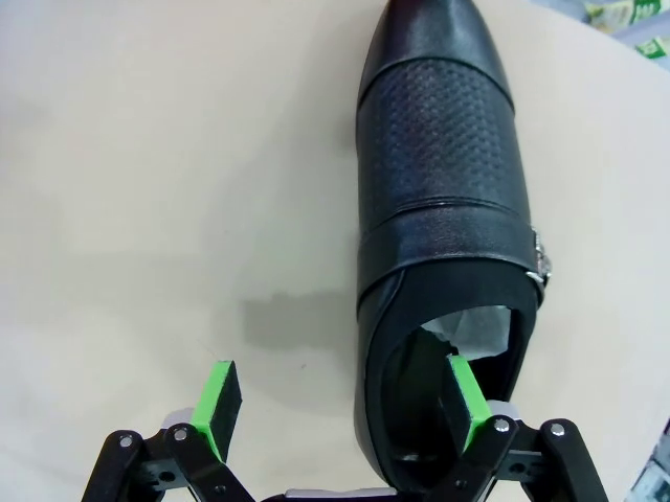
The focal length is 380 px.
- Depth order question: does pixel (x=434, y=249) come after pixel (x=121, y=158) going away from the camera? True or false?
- false
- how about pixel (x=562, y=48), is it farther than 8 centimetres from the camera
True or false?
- true
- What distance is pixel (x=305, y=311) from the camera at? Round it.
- Close to 22 centimetres.
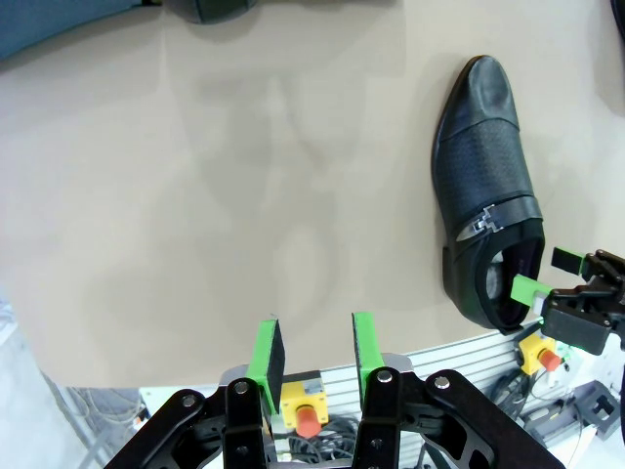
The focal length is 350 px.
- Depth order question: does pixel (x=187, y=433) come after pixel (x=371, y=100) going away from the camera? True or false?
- false
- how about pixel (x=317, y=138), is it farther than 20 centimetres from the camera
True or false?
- true
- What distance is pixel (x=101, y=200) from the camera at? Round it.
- Close to 29 centimetres.
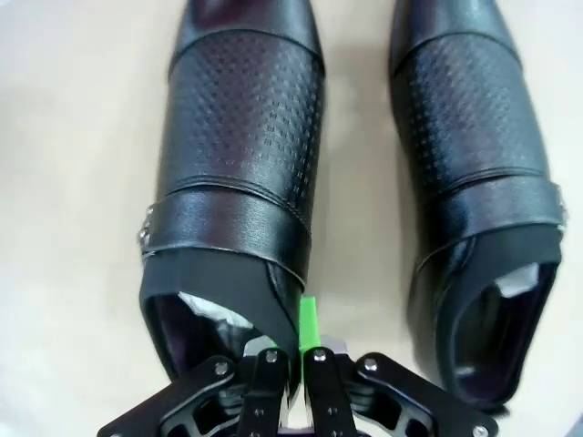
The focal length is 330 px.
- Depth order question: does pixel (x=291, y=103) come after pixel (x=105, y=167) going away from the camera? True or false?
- false
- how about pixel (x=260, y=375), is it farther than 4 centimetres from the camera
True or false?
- true
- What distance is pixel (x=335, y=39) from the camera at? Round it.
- Close to 17 centimetres.
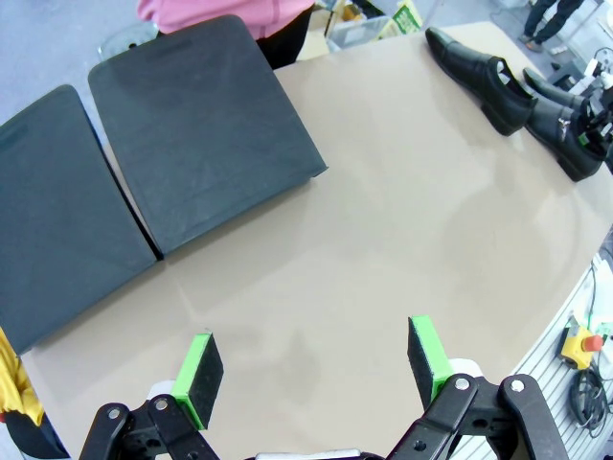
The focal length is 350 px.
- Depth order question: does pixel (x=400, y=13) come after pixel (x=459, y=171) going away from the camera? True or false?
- true
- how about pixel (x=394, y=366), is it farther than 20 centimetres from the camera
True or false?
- true
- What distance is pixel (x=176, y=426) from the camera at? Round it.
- Close to 8 centimetres.
